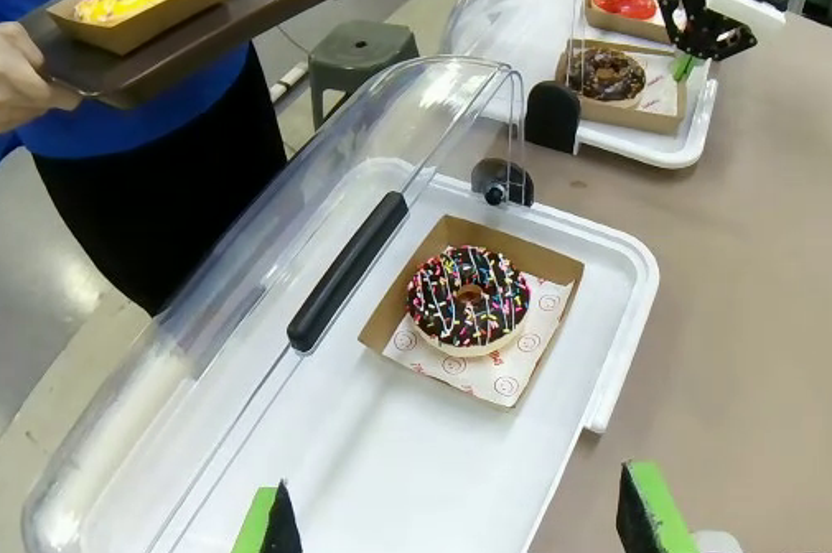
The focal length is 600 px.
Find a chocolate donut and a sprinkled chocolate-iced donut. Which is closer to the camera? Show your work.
Chocolate donut: at (603, 74), depth: about 61.6 cm
Sprinkled chocolate-iced donut: at (467, 297), depth: about 44.7 cm
Comparison: 44.7 < 61.6
Closer: sprinkled chocolate-iced donut
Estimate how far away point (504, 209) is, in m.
0.52
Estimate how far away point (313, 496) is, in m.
0.41
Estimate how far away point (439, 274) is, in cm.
45.9
